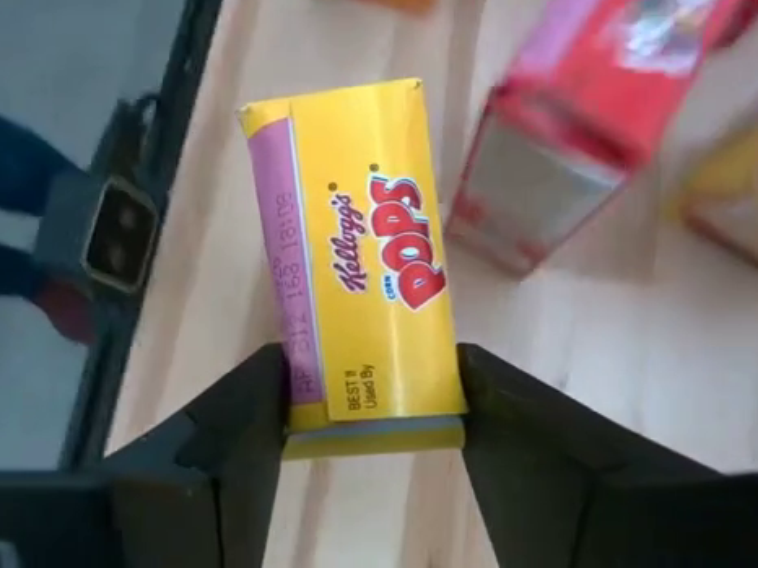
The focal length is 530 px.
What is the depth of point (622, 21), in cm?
12.1
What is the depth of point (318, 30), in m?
0.279
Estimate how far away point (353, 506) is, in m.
0.226
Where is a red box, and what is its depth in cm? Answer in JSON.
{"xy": [589, 95], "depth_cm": 12.2}
